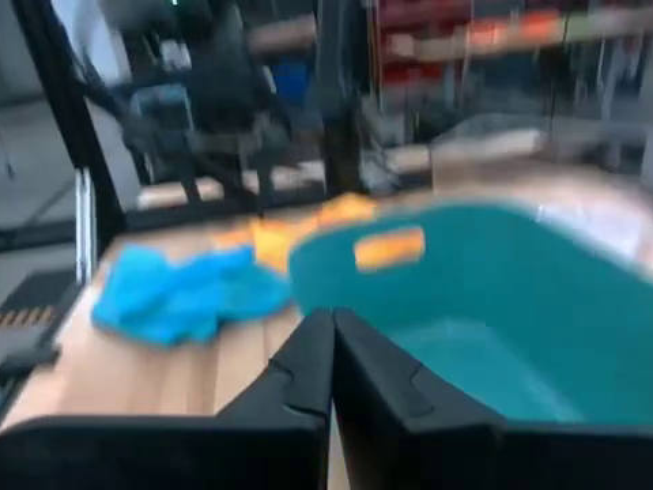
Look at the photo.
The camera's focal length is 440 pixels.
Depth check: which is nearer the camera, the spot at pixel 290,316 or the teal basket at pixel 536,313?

teal basket at pixel 536,313

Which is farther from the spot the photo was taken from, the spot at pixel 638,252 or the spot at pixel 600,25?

spot at pixel 600,25

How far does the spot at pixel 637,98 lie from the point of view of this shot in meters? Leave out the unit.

3.46

